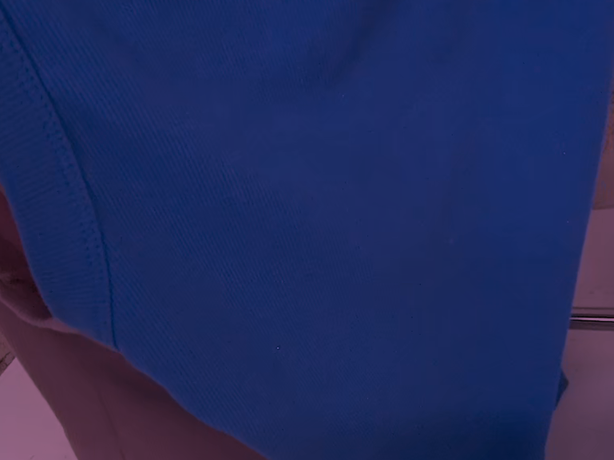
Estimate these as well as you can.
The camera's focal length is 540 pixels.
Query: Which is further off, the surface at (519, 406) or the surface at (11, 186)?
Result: the surface at (519, 406)
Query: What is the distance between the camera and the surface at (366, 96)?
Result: 0.253 m
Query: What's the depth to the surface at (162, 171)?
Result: 0.192 m
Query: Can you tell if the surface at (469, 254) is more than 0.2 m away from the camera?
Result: yes
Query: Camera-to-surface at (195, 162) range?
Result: 0.199 m
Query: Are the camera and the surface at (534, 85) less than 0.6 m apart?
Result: yes
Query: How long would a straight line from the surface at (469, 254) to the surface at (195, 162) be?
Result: 0.163 m
